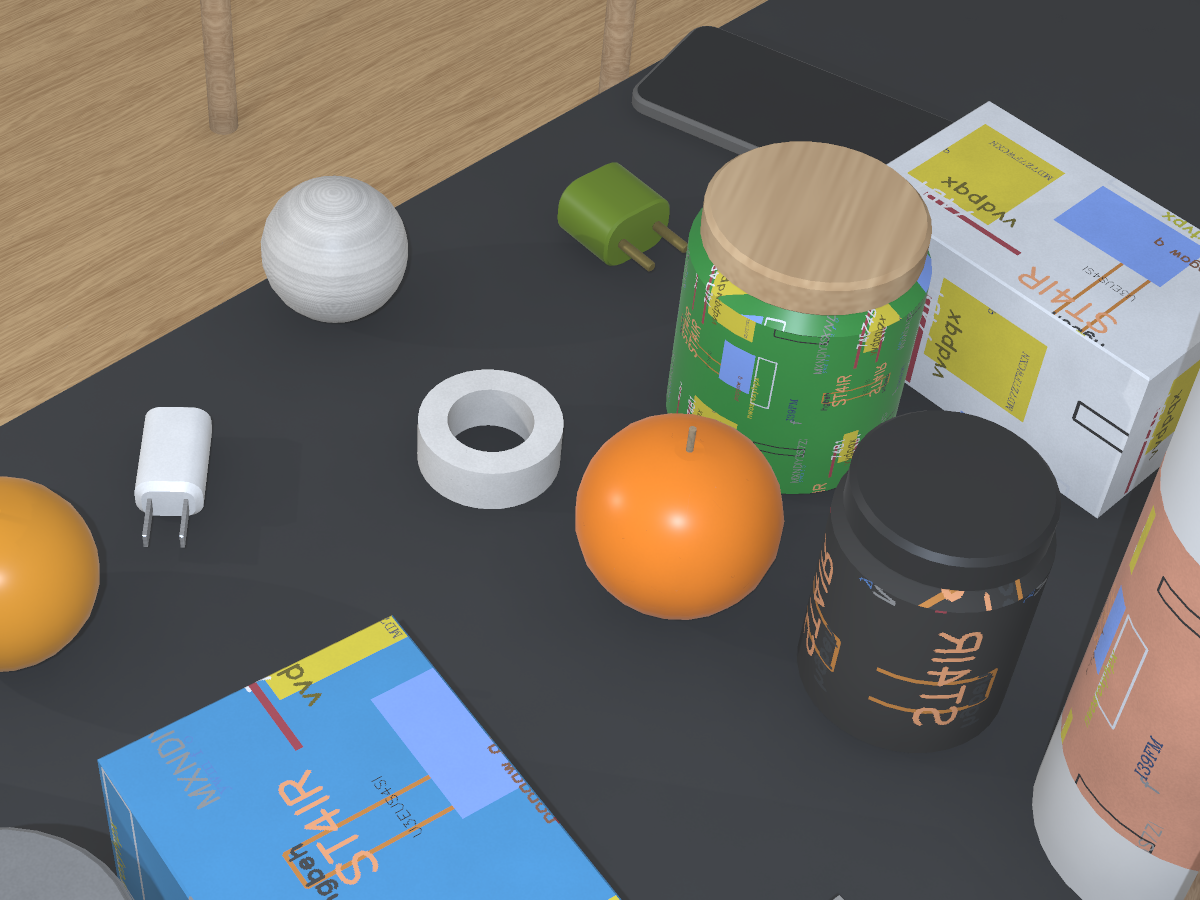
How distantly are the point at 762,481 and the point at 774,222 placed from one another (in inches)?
3.59

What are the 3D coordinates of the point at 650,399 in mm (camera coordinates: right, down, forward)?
(20, -20, 797)

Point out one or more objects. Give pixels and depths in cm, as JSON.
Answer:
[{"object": "plug", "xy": [173, 465], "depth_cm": 73.0}, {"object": "jar", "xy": [801, 304], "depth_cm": 69.8}]

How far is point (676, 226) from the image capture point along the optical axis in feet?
2.854

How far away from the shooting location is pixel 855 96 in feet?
3.048

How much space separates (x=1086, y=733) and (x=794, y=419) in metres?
0.164

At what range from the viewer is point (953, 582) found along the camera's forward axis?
2.050ft

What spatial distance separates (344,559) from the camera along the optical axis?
73.0 cm

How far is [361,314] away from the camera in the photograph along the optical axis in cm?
79.6

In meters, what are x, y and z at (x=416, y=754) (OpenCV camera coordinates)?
(-0.053, 0.088, 0.597)

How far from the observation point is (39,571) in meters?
0.651

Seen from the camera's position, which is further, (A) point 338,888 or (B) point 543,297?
(B) point 543,297

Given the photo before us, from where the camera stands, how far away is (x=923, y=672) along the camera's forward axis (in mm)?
653

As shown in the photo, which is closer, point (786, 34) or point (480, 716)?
point (480, 716)

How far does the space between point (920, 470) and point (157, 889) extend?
262mm

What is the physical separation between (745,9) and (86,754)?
1.702 metres

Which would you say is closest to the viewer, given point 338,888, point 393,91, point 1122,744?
point 338,888

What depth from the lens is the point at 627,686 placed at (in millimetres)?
701
